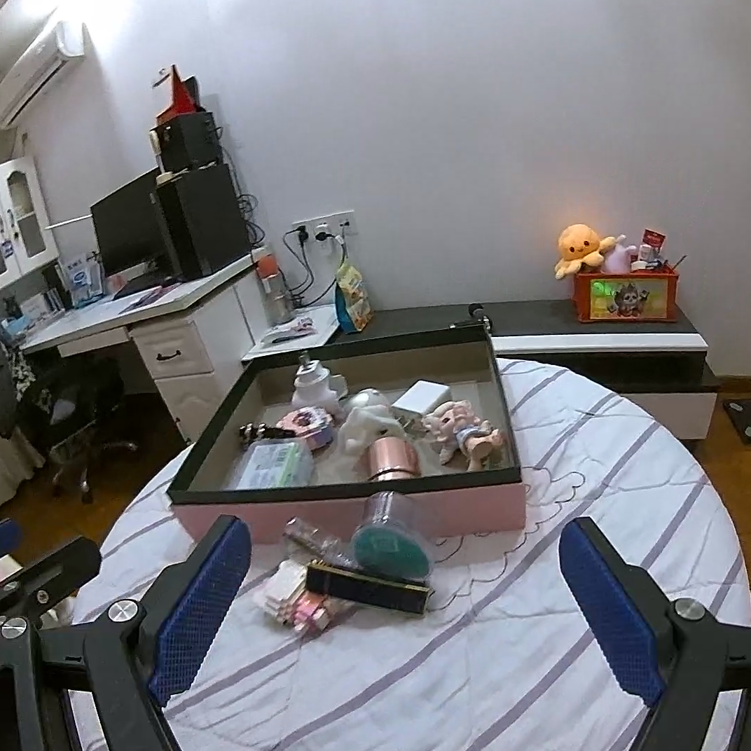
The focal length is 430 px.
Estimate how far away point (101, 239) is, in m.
1.49
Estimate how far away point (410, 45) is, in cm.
103.0
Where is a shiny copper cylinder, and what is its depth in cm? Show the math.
Pixel: (393, 459)
Opposite edges: (367, 460), (417, 455)
Size in the image = √((417 − 367)² + (460 − 455)²) = 50 px
Physical size ≈ 3.8 cm
Depth = focal length × physical size / size in the image = 430 × 3.8 / 50 = 32.7 cm
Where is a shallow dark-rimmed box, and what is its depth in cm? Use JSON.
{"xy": [463, 500], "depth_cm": 28.5}
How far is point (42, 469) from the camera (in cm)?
188.9
